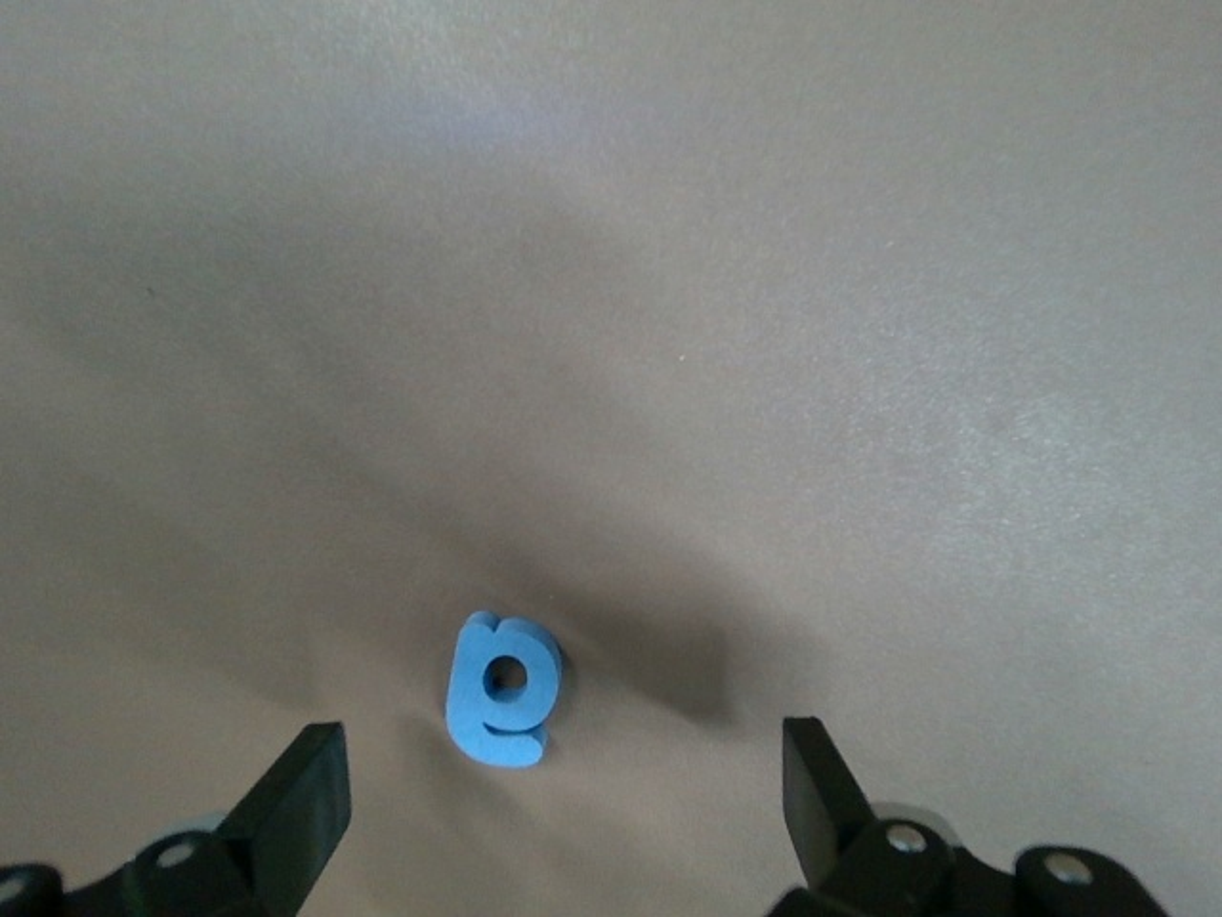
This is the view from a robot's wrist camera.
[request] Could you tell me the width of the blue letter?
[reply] Around 2.3 cm.
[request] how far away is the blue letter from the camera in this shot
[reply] Around 16.2 cm.
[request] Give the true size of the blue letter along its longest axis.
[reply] Around 3.3 cm.
